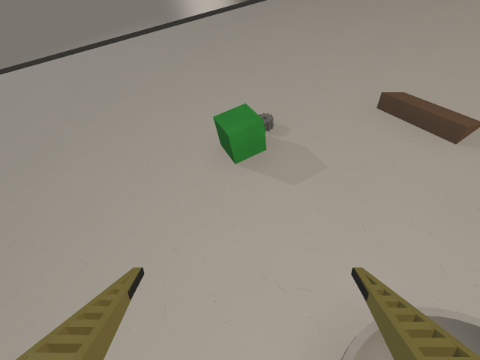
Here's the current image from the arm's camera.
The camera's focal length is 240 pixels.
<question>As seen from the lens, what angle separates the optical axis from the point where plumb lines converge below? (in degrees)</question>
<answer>Roughly 42°.</answer>
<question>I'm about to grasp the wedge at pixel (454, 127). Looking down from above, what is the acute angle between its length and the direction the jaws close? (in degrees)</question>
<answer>Roughly 58°.</answer>
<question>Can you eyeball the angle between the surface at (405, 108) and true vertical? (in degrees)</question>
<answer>Roughly 0°.</answer>
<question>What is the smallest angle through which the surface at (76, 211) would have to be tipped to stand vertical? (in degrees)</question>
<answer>Roughly 90°.</answer>
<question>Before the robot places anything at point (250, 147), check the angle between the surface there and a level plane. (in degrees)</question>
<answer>Roughly 90°.</answer>
